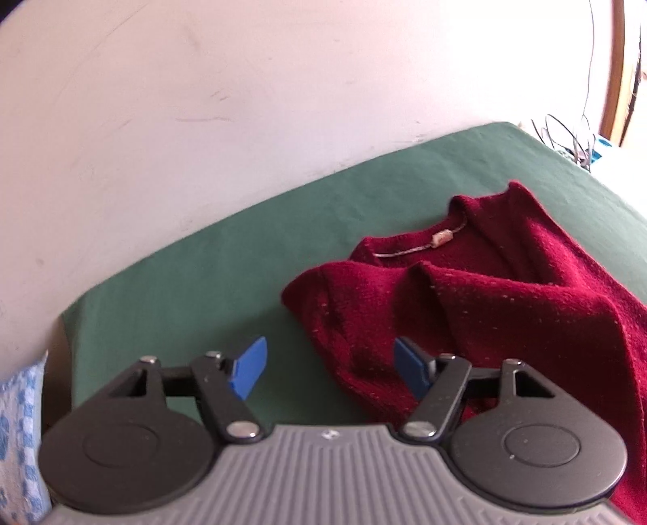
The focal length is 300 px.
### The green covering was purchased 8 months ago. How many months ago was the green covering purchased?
8 months ago

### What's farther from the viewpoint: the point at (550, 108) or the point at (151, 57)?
the point at (550, 108)

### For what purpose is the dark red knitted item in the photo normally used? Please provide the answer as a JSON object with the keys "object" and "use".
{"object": "dark red knitted garment", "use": "worn on the body for warmth"}

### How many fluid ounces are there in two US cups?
16 fluid ounces

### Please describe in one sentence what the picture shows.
A grey and black gripper with blue fingertips is positioned before a green-covered surface on which a dark red knitted garment lies, beside a pale wall.

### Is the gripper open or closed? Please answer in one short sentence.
The gripper is open.

